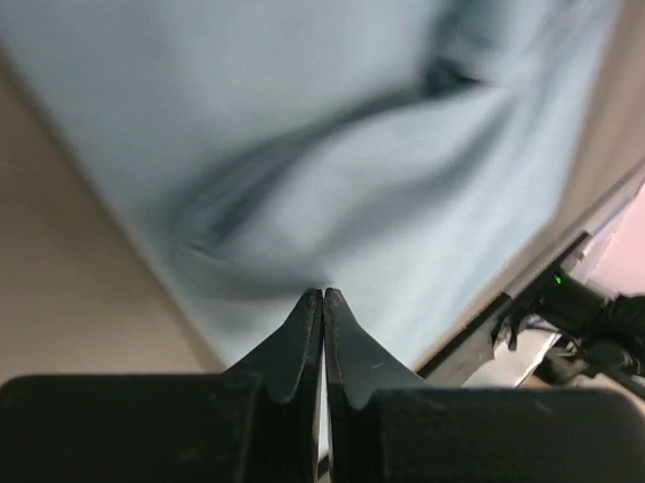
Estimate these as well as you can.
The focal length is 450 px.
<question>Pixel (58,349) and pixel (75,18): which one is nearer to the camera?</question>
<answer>Pixel (75,18), it seems.</answer>
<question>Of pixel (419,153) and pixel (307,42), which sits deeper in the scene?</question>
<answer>Pixel (419,153) is further away.</answer>
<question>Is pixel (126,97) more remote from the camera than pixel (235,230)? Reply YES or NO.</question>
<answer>NO</answer>
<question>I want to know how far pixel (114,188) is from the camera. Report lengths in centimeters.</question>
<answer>I'd estimate 10.8 cm.</answer>
